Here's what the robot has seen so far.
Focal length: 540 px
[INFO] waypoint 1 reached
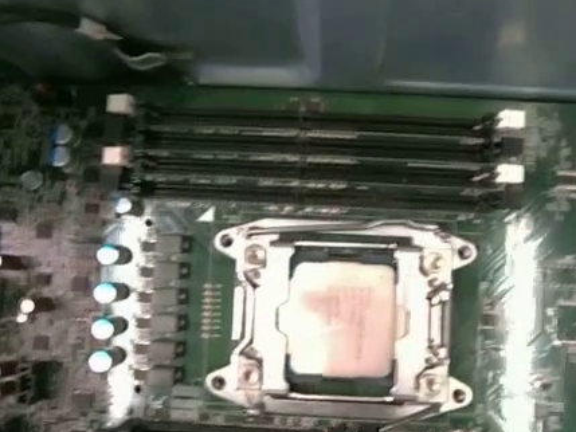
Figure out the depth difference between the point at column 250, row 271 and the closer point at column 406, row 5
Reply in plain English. Around 58 mm, I think.
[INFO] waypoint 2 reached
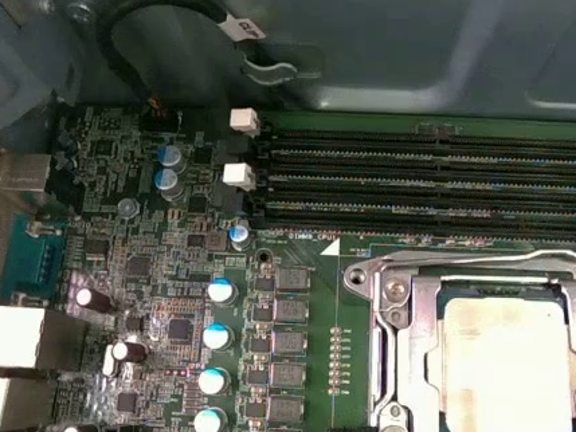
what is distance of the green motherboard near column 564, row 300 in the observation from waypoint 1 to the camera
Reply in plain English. About 202 mm.
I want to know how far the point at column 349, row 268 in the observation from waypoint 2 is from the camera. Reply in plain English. Approximately 179 mm.
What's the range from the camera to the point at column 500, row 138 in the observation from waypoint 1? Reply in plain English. I'd say 199 mm.
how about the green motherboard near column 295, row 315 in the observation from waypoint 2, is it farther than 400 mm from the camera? nope
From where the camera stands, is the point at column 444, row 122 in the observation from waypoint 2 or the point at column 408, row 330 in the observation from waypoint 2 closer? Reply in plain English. The point at column 408, row 330 in the observation from waypoint 2 is in front.
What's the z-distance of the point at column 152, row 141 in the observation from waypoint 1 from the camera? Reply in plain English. Approximately 217 mm.
